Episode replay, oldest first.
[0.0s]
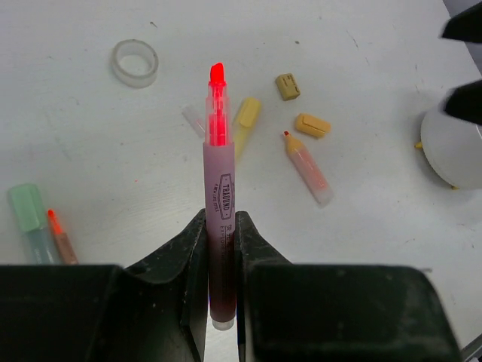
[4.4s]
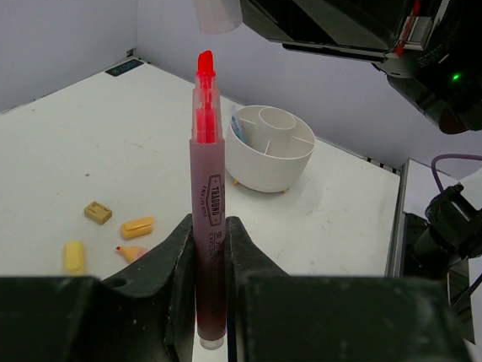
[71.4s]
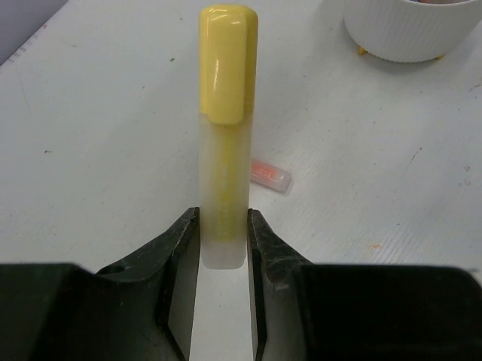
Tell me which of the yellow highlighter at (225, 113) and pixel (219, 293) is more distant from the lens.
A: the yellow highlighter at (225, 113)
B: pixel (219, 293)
B
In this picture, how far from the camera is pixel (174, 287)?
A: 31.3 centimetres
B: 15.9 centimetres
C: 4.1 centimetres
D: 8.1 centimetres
D
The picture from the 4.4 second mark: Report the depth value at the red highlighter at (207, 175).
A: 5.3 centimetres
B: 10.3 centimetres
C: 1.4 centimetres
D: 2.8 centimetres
B
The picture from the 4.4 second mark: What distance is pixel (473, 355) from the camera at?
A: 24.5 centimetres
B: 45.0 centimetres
B
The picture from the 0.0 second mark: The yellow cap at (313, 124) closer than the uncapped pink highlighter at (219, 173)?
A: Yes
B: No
B
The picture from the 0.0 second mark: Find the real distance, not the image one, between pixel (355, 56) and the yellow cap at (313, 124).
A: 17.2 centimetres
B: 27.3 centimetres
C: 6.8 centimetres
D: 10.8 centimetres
A
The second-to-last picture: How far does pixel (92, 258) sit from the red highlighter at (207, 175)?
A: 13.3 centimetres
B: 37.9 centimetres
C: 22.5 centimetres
B
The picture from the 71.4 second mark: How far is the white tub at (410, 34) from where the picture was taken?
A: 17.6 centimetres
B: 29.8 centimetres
B
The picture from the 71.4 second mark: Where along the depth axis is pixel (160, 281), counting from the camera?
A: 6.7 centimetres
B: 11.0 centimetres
A
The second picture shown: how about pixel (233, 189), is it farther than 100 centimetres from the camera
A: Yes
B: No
B
